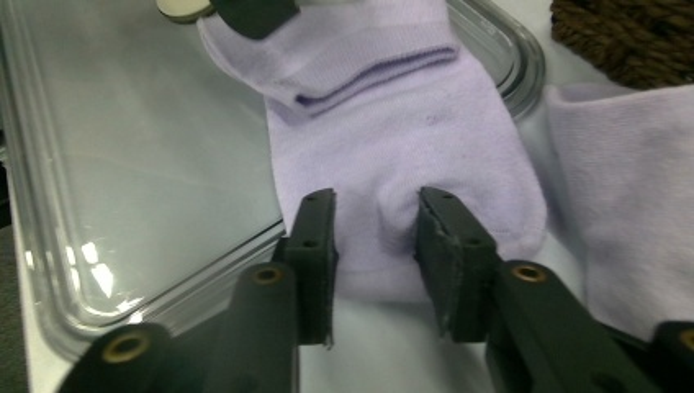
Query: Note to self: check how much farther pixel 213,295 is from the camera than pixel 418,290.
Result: 2.2 centimetres.
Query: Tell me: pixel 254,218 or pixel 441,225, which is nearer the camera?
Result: Pixel 441,225.
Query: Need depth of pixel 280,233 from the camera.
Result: 11.6 centimetres.
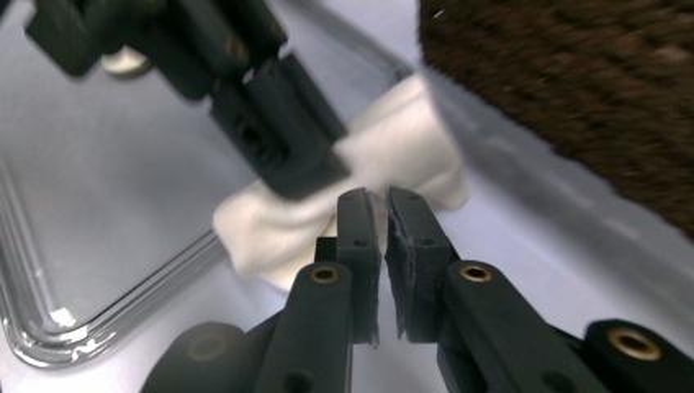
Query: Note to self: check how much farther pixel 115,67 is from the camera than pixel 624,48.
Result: 9.9 centimetres.
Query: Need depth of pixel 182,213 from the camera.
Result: 15.5 centimetres.
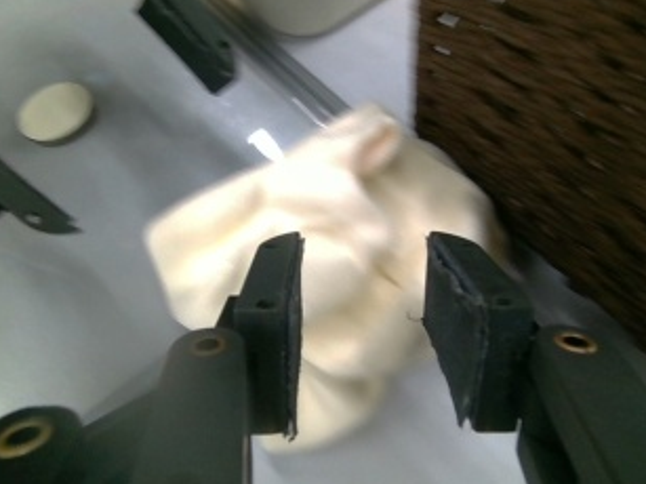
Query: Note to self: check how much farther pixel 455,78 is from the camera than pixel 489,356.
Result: 7.6 centimetres.
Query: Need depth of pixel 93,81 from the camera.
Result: 22.9 centimetres.
